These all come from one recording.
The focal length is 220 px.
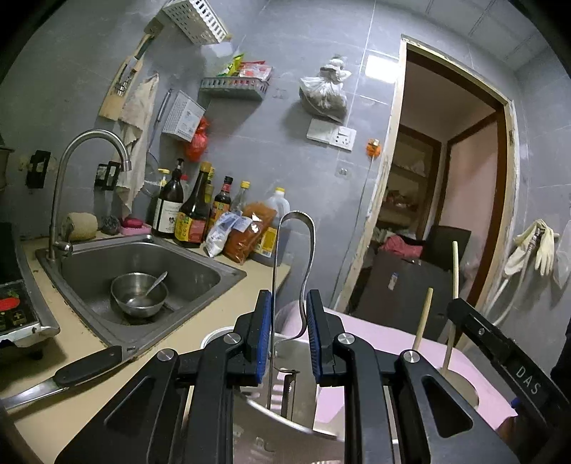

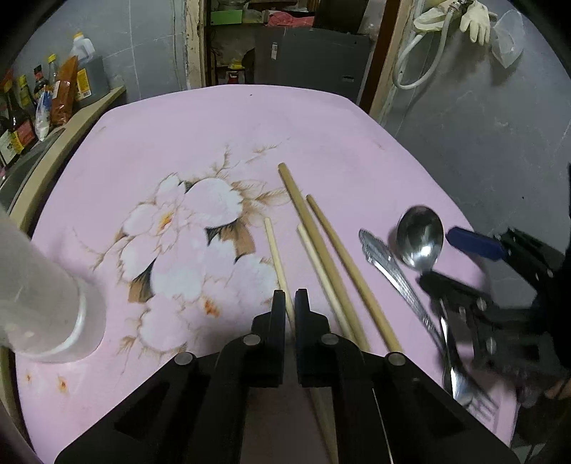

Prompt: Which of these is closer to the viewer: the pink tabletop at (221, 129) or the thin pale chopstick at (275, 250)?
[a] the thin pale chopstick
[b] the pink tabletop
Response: a

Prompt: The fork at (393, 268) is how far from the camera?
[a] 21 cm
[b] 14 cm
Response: b

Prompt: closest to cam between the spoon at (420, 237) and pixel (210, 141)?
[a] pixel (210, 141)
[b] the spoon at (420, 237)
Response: b

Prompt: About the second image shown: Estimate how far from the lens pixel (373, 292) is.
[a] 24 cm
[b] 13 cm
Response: b

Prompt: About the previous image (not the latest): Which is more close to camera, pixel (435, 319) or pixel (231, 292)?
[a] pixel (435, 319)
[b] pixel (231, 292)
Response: b

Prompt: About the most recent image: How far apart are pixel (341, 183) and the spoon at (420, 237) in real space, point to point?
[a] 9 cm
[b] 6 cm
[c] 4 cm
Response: a

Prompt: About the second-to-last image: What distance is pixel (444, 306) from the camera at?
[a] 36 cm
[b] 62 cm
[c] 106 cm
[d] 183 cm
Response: c

